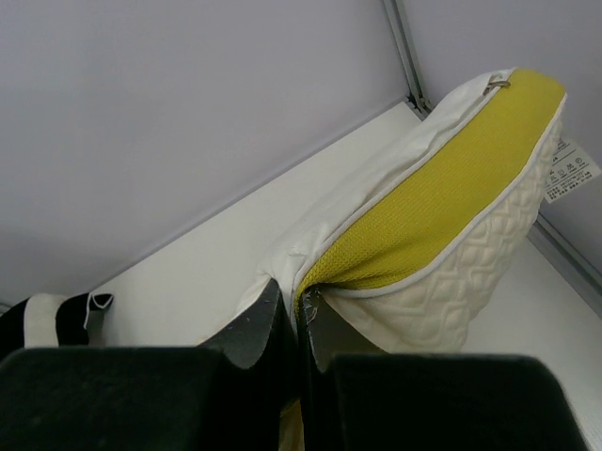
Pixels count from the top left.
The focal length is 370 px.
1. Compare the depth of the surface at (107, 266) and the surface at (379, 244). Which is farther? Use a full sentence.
Of the pair the surface at (107, 266) and the surface at (379, 244), the one farther out is the surface at (107, 266).
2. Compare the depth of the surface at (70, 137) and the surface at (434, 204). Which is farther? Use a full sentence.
Of the pair the surface at (70, 137) and the surface at (434, 204), the one farther out is the surface at (70, 137).
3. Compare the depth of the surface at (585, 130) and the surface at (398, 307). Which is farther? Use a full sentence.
Of the pair the surface at (585, 130) and the surface at (398, 307), the one farther out is the surface at (585, 130).
